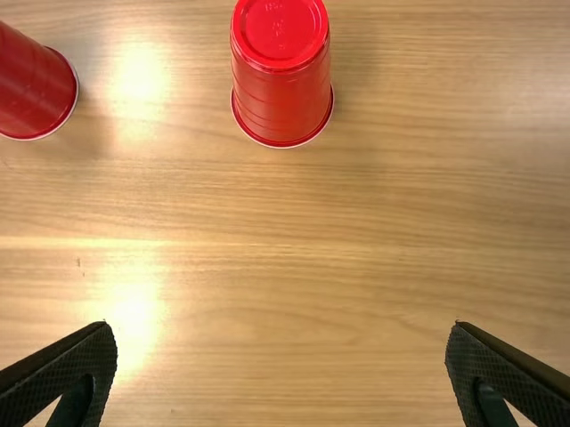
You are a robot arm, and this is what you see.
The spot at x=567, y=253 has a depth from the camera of 31.3 centimetres.
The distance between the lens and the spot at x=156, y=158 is 32.7 centimetres.
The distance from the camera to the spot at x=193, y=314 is 31.5 centimetres.
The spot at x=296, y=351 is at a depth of 31.1 centimetres.
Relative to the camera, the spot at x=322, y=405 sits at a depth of 30.7 centimetres.
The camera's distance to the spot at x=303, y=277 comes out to 31.6 centimetres.
